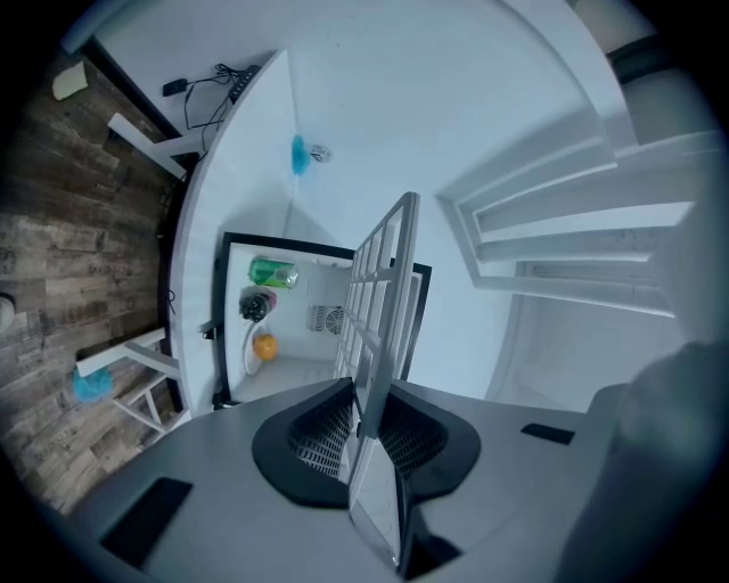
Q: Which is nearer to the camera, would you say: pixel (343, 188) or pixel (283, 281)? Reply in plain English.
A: The nearer one is pixel (283, 281).
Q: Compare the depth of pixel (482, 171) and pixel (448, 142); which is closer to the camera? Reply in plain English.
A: Pixel (448, 142) is in front.
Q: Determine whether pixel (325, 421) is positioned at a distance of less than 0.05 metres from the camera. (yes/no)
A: no
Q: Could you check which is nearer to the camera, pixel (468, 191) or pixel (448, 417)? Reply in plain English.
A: The nearer one is pixel (448, 417).
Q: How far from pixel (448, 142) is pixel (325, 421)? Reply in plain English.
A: It comes to 0.926 metres.
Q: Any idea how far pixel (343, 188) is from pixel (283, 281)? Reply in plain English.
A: Straight line: 0.641 metres.
